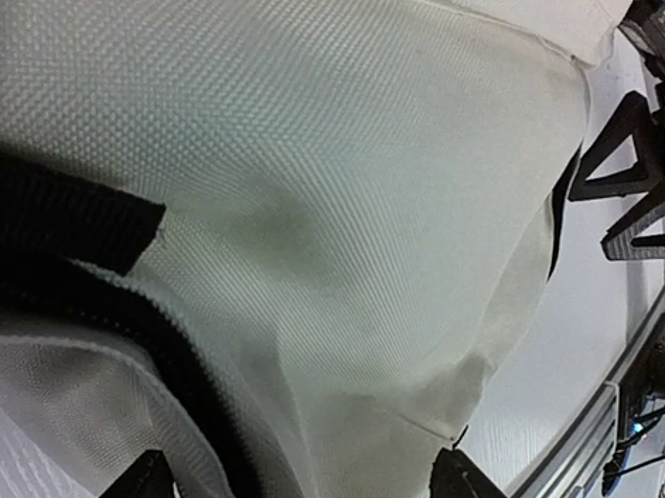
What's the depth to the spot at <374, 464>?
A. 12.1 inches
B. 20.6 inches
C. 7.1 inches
C. 7.1 inches
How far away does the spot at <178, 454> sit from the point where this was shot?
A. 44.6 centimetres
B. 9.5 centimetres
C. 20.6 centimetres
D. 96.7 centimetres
B. 9.5 centimetres
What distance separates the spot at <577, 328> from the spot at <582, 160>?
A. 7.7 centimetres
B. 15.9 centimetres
B. 15.9 centimetres
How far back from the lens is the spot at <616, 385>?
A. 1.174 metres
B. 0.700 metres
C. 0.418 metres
C. 0.418 metres
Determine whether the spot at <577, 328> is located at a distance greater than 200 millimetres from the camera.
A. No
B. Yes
B. Yes
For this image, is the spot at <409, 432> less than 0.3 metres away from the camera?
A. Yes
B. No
A. Yes
